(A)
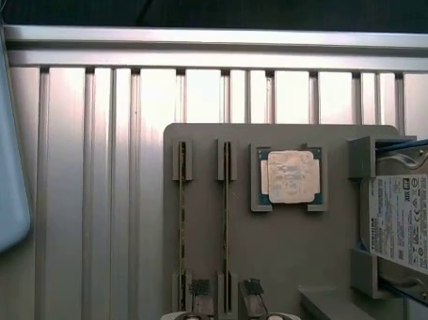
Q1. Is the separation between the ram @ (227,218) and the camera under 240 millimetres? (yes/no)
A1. no

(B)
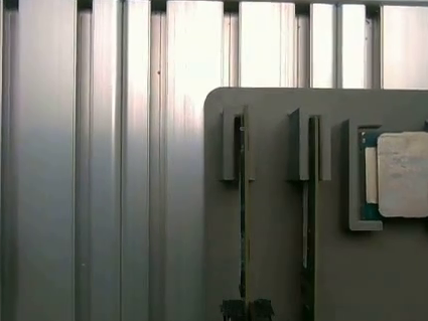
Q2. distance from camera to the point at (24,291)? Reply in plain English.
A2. The z-distance from the camera to the point at (24,291) is 209 millimetres.

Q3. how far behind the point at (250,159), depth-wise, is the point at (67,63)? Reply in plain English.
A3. The point at (67,63) is more remote from the camera than the point at (250,159) by 30 millimetres.

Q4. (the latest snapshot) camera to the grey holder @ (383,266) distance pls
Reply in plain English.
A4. The grey holder @ (383,266) lies at roughly 207 millimetres from the camera.

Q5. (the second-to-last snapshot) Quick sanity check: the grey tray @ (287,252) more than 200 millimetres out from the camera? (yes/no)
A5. yes

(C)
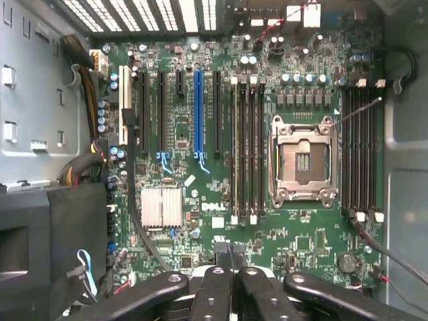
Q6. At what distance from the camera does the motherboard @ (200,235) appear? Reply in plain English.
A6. From the lens, the motherboard @ (200,235) is about 300 millimetres away.

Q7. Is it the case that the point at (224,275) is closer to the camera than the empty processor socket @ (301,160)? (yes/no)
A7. yes

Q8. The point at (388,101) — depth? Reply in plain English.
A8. The point at (388,101) has a depth from the camera of 294 millimetres.

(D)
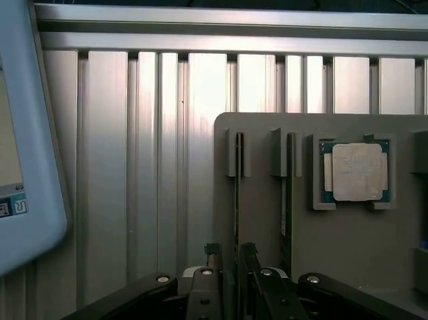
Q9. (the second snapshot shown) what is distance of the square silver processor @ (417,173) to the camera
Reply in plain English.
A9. The distance between the lens and the square silver processor @ (417,173) is 197 millimetres.

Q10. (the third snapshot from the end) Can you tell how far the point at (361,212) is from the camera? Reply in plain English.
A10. The distance between the lens and the point at (361,212) is 199 millimetres.

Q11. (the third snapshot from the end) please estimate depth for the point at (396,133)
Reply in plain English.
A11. The estimated depth of the point at (396,133) from the camera is 198 millimetres.

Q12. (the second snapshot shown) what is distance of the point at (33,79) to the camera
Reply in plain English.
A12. The point at (33,79) is at a depth of 217 millimetres.

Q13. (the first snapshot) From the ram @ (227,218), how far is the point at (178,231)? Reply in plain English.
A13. The segment joining the ram @ (227,218) and the point at (178,231) has a length of 44 millimetres.

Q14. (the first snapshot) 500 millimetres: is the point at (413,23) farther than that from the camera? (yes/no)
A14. yes

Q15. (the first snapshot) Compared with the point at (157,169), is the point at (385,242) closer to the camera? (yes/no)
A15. yes

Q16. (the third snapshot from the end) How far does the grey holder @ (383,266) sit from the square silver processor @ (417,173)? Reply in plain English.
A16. The estimated distance from the grey holder @ (383,266) to the square silver processor @ (417,173) is 52 millimetres.

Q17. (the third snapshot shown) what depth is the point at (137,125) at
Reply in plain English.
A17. Looking through the camera, the point at (137,125) is about 301 millimetres away.

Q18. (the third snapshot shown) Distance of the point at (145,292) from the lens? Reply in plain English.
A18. Relative to the camera, the point at (145,292) sits at a depth of 89 millimetres.

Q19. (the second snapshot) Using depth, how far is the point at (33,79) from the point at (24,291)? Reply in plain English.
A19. The distance separating the point at (33,79) and the point at (24,291) is roughly 114 millimetres.

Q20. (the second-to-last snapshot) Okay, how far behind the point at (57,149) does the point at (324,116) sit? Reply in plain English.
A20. The distance from the camera to the point at (324,116) exceeds that to the point at (57,149) by 59 millimetres.

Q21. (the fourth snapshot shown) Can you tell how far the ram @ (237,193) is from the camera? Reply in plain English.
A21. In camera coordinates, the ram @ (237,193) has a depth of 187 millimetres.

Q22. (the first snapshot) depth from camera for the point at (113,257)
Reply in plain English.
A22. The camera is separated from the point at (113,257) by 311 millimetres.

